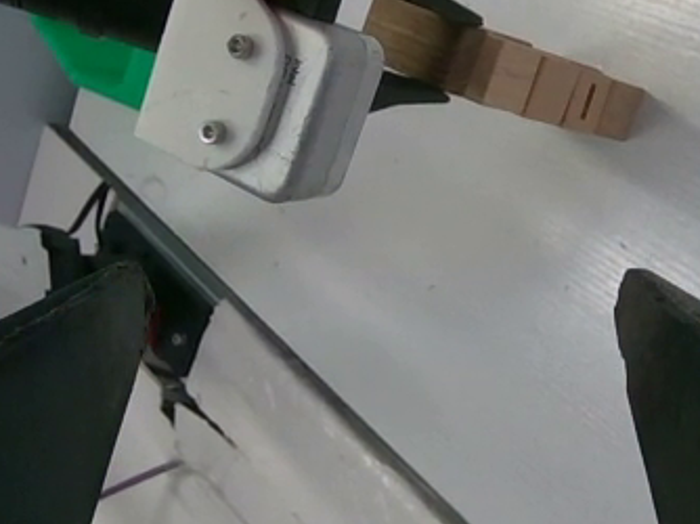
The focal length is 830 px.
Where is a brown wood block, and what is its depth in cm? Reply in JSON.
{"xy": [418, 38], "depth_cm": 32.9}
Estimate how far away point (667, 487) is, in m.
0.120
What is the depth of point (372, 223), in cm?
56.8
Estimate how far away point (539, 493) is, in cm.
46.1
